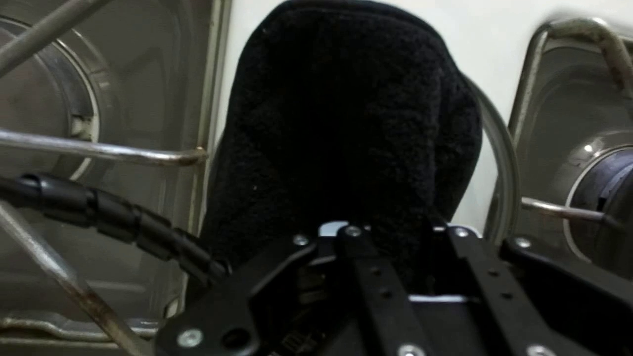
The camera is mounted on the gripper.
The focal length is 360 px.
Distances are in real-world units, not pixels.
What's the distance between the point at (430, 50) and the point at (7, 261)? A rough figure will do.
10 inches.
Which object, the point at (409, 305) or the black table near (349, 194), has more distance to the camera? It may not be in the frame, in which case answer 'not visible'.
not visible
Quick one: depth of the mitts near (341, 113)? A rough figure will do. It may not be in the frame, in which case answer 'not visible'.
5 inches.
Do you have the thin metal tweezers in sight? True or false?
False.
